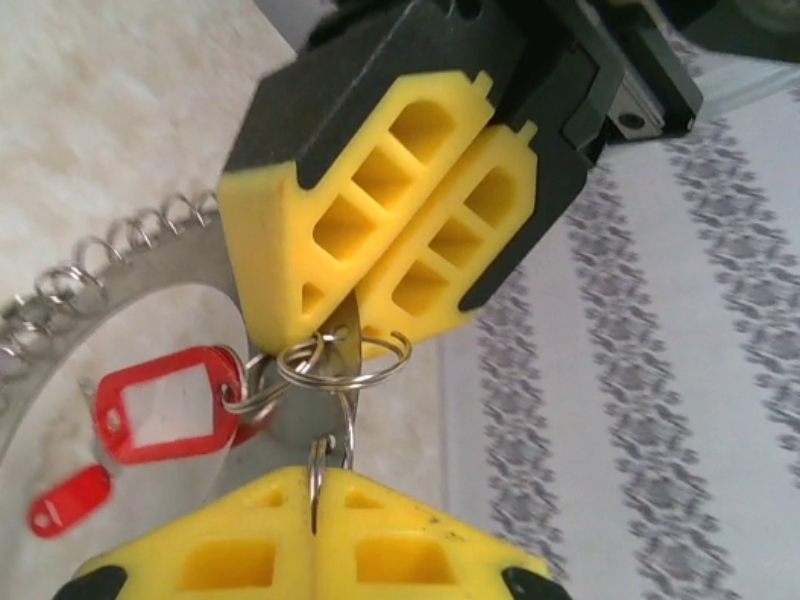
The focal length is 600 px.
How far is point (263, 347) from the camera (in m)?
0.12
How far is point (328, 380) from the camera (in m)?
0.11
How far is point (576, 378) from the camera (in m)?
0.66
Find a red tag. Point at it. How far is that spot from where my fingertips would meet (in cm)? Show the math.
Where the fingertips would meet: at (318, 504), depth ≈ 9.3 cm
Red tag: at (82, 492), depth ≈ 30.6 cm
Ahead = object depth − fingertip depth = 30.6 − 9.3 = 21.3 cm
Right of the fingertips ≈ -12.0 cm
Down from the fingertips ≈ 7.5 cm
Total distance = √(ahead² + right² + down²) = √(21.3² + (-12.0)² + 7.5²) = 25.6 cm
